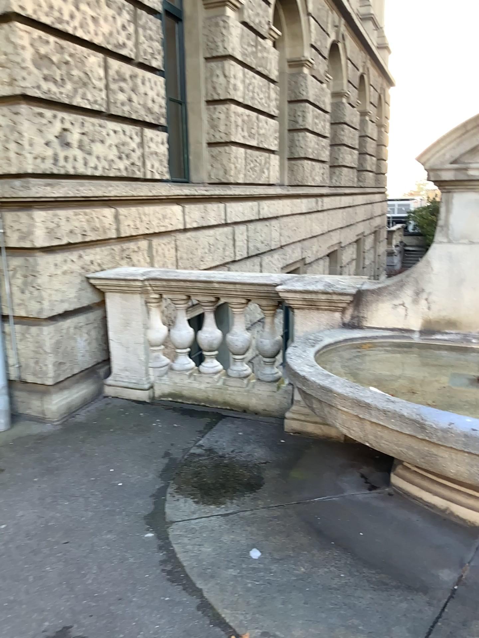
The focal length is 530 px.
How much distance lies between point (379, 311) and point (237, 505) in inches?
58.9

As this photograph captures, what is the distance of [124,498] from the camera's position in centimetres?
295

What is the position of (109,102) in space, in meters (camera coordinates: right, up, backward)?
(-1.08, 1.75, -4.42)

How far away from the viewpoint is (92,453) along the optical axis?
11.4 feet

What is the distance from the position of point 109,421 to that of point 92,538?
4.70 feet

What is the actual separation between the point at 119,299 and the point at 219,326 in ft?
2.76

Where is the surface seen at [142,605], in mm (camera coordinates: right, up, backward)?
(-398, -1217, -2189)

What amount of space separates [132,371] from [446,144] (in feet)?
9.46

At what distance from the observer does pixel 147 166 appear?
4.98m

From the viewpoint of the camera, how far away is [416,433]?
2141 mm

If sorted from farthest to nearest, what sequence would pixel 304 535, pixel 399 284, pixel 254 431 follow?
pixel 254 431 > pixel 399 284 > pixel 304 535

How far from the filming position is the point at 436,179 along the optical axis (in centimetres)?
298

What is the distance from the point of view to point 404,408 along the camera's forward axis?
2154mm

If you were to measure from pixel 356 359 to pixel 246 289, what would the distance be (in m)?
0.93

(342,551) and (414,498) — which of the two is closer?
(342,551)

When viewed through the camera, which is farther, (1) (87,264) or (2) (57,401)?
(1) (87,264)

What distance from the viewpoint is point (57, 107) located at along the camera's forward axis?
388 cm

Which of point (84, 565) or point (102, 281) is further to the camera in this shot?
point (102, 281)

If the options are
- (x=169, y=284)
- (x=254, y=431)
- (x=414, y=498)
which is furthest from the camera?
(x=169, y=284)

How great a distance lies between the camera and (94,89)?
13.8 feet

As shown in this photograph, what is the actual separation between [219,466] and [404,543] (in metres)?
1.20

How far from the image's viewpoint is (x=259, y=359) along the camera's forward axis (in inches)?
159

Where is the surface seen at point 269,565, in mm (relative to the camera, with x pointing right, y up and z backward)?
(140, -1152, -2398)
